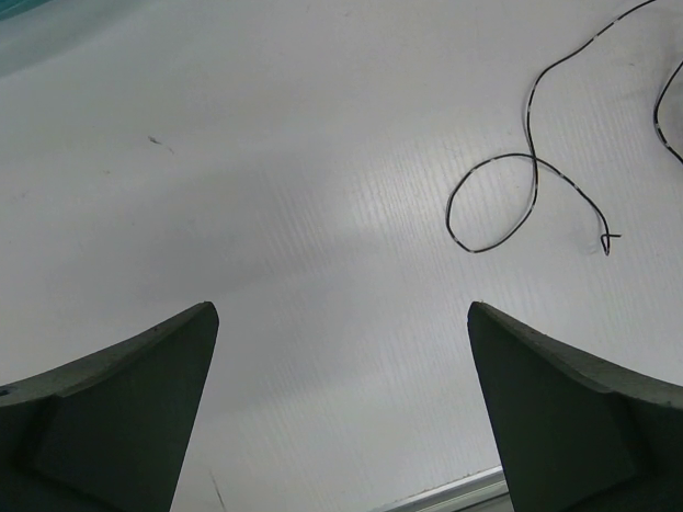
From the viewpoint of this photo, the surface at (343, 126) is 0.257 m away.
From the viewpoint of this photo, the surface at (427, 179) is 0.263 m away.
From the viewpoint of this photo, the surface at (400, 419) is 0.280 m away.
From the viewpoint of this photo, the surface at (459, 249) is 0.269 m away.
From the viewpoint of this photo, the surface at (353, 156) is 0.259 m away.
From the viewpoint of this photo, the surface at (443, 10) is 0.252 m away.
